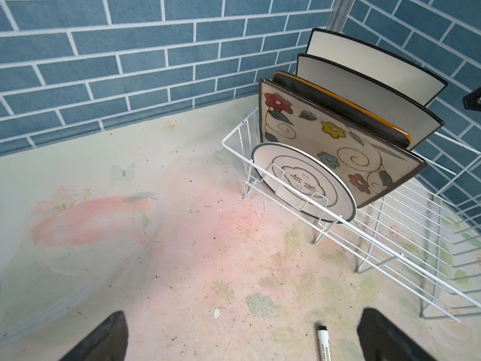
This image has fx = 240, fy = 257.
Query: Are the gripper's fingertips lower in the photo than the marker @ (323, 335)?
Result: no
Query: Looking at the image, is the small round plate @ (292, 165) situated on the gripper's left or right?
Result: right
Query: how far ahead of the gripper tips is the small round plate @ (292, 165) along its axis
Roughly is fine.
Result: 27 centimeters
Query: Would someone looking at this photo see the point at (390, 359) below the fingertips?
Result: yes
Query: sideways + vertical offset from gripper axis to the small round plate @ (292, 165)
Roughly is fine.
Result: right by 8 centimeters, then down by 5 centimeters
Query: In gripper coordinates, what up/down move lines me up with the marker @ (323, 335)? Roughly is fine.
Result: down by 24 centimeters
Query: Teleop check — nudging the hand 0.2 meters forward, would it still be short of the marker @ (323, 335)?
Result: no
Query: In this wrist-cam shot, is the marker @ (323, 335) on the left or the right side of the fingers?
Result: right
